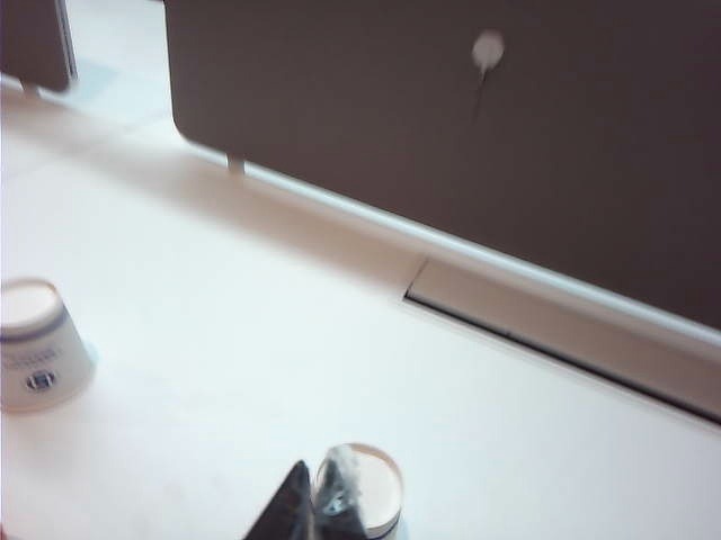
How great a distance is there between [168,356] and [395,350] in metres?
0.214

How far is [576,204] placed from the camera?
566mm

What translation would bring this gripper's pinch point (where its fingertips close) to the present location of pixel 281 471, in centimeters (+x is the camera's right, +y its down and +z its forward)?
(-5.7, 11.9, 29.8)

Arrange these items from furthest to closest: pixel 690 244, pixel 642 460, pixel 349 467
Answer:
pixel 690 244 > pixel 642 460 > pixel 349 467

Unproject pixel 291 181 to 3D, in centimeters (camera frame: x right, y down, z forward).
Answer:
(-11.1, -12.8, 75.3)

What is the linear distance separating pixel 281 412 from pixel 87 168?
476mm

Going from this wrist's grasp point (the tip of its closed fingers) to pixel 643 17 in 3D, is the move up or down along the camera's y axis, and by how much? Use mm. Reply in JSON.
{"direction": "up", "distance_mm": 260}

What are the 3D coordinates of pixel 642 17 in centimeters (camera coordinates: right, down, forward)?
(24.4, -22.3, 45.5)

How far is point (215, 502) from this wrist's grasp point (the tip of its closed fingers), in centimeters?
31.7

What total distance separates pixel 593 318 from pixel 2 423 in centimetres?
58.7

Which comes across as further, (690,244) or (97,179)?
(97,179)

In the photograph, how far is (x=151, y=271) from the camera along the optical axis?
55.2 centimetres

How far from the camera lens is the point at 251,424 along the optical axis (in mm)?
422

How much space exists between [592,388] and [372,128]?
1.237 feet

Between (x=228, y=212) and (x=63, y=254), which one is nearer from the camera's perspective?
(x=63, y=254)

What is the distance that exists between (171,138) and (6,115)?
0.815ft

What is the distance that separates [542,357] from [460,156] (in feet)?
0.791

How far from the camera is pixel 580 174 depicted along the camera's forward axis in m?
0.547

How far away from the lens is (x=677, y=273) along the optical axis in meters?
0.563

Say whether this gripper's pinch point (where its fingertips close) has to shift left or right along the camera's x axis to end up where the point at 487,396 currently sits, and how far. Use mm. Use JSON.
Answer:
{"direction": "right", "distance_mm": 123}

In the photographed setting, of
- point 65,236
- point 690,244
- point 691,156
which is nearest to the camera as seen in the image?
point 691,156

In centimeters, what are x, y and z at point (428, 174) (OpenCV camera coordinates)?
(7.5, -11.4, 62.1)

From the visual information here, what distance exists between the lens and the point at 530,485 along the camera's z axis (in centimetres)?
41.8

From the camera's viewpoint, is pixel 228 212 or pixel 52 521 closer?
pixel 52 521

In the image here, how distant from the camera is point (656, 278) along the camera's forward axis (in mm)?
575

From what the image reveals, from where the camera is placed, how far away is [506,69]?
20.59 inches

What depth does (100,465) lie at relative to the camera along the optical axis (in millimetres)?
376
